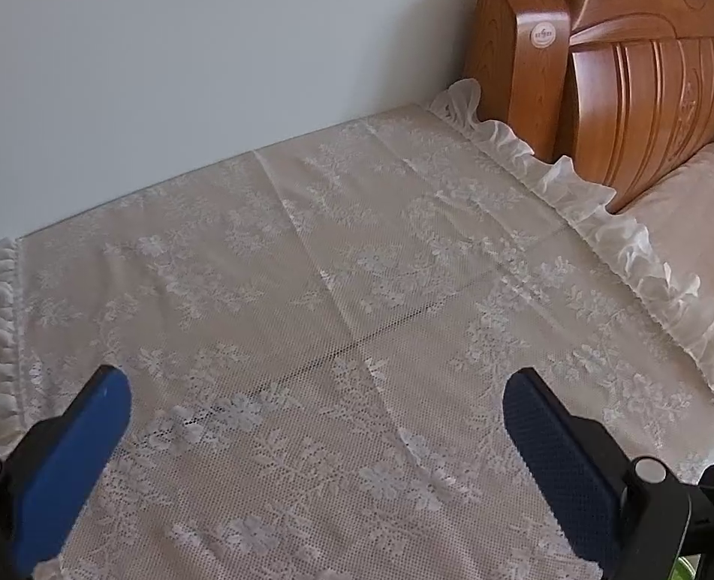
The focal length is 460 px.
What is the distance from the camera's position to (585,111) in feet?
2.056

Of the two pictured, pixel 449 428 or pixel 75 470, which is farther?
pixel 449 428

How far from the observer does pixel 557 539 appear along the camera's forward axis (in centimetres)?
28.6

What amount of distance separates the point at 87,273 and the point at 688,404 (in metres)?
0.603

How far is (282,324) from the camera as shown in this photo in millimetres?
383

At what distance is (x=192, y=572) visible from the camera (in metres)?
0.255

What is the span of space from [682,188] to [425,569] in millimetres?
1295

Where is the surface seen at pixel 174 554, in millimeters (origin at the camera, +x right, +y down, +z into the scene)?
(-118, 184, 260)

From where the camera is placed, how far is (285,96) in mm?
508

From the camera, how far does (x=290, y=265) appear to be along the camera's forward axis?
424mm

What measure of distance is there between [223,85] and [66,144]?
0.185 metres

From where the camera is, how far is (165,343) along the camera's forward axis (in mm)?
361

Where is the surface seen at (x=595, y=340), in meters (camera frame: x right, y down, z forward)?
(0.228, 0.051, 0.398)

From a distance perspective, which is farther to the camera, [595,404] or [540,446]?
[595,404]

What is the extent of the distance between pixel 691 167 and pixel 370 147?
123.7 cm

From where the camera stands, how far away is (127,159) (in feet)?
1.480

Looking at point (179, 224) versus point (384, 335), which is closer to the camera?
point (384, 335)
